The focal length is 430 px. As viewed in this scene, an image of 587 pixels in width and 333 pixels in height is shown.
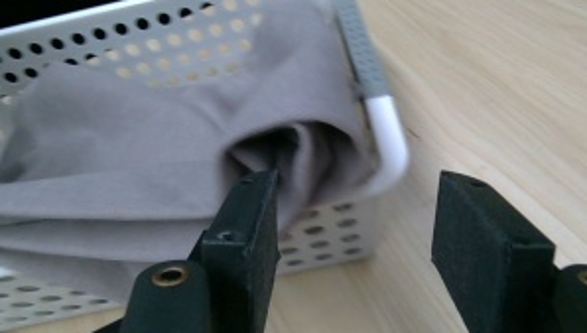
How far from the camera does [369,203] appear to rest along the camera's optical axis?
16.3 centimetres

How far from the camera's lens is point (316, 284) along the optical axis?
0.702ft

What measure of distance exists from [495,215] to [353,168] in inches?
3.35

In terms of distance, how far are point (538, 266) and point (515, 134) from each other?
200mm

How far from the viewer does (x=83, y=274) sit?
19.4cm

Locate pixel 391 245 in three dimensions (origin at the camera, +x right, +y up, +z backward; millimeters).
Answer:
(51, -41, -218)

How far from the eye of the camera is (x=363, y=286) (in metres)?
0.208

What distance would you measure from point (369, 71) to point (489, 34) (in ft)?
0.529

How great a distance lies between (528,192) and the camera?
22.0 cm

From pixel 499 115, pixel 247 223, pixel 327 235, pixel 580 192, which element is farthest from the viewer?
pixel 499 115

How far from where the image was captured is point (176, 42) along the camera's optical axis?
28.5cm

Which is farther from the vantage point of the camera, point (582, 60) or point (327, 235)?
point (582, 60)

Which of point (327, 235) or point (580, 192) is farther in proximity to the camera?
point (580, 192)

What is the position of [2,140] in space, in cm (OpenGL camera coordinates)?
(-20.5, 1.8, -31.2)

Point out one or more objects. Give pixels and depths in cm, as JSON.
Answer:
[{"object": "basket", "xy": [194, 24], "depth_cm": 27.6}]

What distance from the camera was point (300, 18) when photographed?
0.769 feet

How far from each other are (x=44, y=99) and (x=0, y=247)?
135mm

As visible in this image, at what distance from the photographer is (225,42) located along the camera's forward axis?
28.8cm
